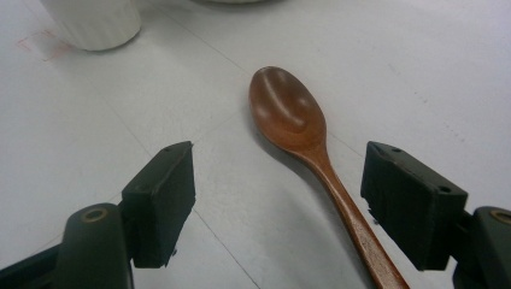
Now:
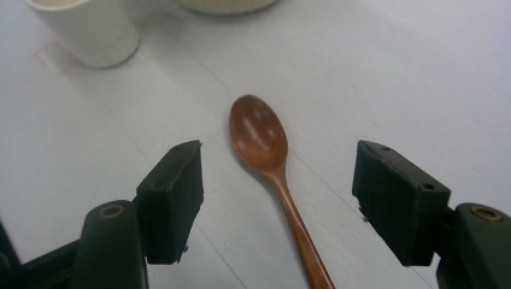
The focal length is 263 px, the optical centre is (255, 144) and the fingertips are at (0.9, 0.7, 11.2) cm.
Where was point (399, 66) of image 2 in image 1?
[438, 47]
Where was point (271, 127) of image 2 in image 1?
[303, 102]
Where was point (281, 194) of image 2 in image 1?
[324, 180]
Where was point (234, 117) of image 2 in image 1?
[255, 91]
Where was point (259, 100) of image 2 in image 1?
[286, 72]
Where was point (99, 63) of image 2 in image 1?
[93, 44]
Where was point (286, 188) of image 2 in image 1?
[330, 171]
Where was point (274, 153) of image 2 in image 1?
[308, 131]
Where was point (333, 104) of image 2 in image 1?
[370, 83]
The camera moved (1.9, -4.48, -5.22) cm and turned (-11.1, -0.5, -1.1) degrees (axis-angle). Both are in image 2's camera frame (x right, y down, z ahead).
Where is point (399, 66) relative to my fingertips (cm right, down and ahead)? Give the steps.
Match in image 1: (438, 47)
Lens distortion: small
Without the rotation = (438, 47) rotated by (11.1, 0.5, 1.1) degrees = (462, -13)
Disparity in y = -13 − 66 = -79 px
Pixels from centre = -13 − 144 = -157 px
Depth = (focal length × move down − pixels from centre × move ahead) ÷ disparity = (263 × (-4.48) − (-157) × (-5.22)) ÷ (-79) = (-1178.24 − 819.54) ÷ (-79) = -1997.78 ÷ (-79) = 25.3 cm
Right of the camera = (x − centre x) × depth ÷ focal length = (399 − 255) × 25.3 ÷ 263 = 13.9 cm
Down from the camera = (y − centre y) × depth ÷ focal length = (66 − 144) × 25.3 ÷ 263 = -7.5 cm
Offset = (right, down, depth) − fingertips = (13.9, -7.5, 25.3) − (0.9, 0.7, 11.2) = (13.0, -8.2, 14.1) cm
Between the fingers? no
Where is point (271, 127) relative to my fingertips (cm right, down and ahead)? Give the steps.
Match in image 1: (303, 102)
Lens distortion: small
Without the rotation = (303, 102) rotated by (11.1, 0.5, 1.1) degrees = (309, 48)
Disparity in y = 48 − 127 = -79 px
Pixels from centre = 48 − 144 = -96 px
Depth = (focal length × move down − pixels from centre × move ahead) ÷ disparity = (263 × (-4.48) − (-96) × (-5.22)) ÷ (-79) = (-1178.24 − 501.12) ÷ (-79) = -1679.36 ÷ (-79) = 21.3 cm
Right of the camera = (x − centre x) × depth ÷ focal length = (271 − 255) × 21.3 ÷ 263 = 1.3 cm
Down from the camera = (y − centre y) × depth ÷ focal length = (127 − 144) × 21.3 ÷ 263 = -1.4 cm
Offset = (right, down, depth) − fingertips = (1.3, -1.4, 21.3) − (0.9, 0.7, 11.2) = (0.4, -2.1, 10.1) cm
Between the fingers? no
